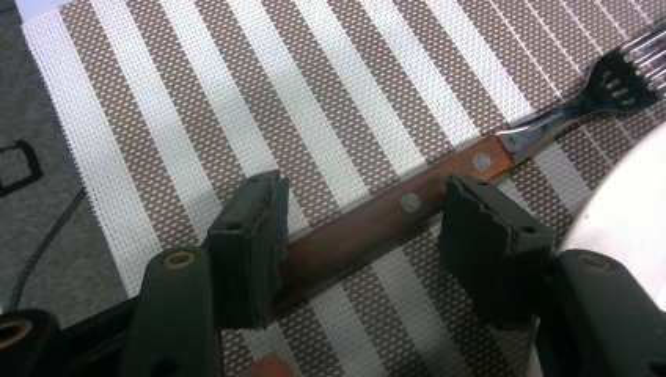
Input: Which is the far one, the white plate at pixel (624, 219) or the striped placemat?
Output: the striped placemat
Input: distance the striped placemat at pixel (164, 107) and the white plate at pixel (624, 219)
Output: around 13.8 cm
